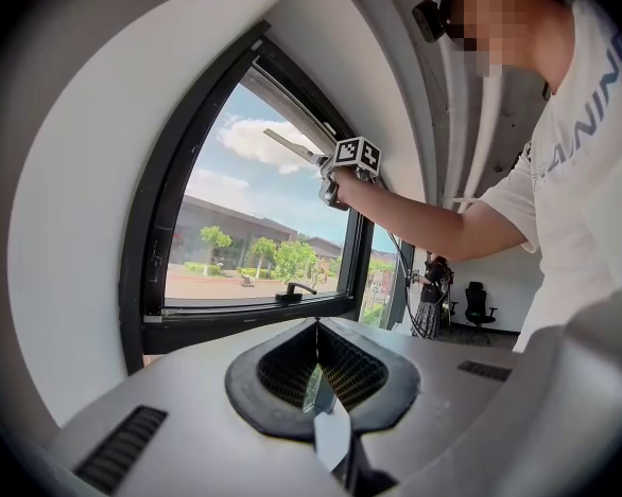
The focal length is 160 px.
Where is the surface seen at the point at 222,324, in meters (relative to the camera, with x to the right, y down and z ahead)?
(-0.217, 0.189, 0.350)

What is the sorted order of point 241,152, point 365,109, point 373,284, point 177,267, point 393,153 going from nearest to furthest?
point 177,267 < point 241,152 < point 365,109 < point 393,153 < point 373,284

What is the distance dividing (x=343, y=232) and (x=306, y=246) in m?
0.30

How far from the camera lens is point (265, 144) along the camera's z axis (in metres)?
0.47

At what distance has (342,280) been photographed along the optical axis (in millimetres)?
876

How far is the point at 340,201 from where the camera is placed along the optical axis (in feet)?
1.21

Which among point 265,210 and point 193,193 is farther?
point 265,210

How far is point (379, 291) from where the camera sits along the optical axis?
1657mm

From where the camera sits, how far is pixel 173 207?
243 mm

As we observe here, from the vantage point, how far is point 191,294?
362 millimetres

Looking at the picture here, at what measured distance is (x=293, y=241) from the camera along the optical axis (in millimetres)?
618

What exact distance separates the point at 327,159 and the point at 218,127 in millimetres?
327

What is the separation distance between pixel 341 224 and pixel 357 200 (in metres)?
0.54

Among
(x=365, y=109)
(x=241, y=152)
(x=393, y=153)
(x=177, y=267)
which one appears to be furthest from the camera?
(x=393, y=153)

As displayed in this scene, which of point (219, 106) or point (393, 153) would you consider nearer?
point (219, 106)

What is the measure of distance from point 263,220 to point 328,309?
0.48 m

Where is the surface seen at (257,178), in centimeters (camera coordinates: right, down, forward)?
(-17.2, -22.2, 47.4)

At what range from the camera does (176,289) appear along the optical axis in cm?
33.3

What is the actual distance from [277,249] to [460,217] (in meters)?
0.53

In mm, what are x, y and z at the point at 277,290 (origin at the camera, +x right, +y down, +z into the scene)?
(-124, 158, 583)

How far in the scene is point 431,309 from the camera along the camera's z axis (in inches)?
95.69

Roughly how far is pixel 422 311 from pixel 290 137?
11.017 ft

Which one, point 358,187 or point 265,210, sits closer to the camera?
point 358,187
